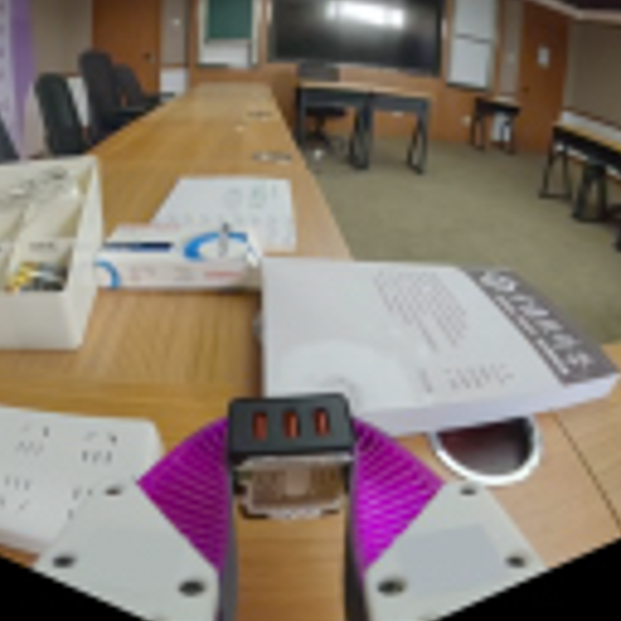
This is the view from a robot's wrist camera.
<question>Given the point at column 147, row 12 and the point at column 109, row 497, return the one farther from the camera.</question>
<answer>the point at column 147, row 12</answer>
<question>Depth of the point at column 482, row 114 from the viewer? [m]</question>
<answer>5.019 metres</answer>
<question>Which object has the greater depth, the point at column 259, row 608 or the point at column 361, row 570?</question>
<answer>the point at column 259, row 608</answer>
<question>How much distance separates the camera from the point at column 104, row 12? [m]</question>
<answer>3.842 metres</answer>
<question>Not the pixel distance, the real one: how far is the point at column 361, row 570 from the point at column 259, row 608? [m]</question>
<answer>0.128 metres</answer>
<question>Camera distance of the point at column 526, row 429? [m]</question>
<answer>0.264 metres</answer>
<question>need distance the point at column 526, row 429 to the point at column 147, row 12
[m]</question>
<answer>5.668 metres</answer>
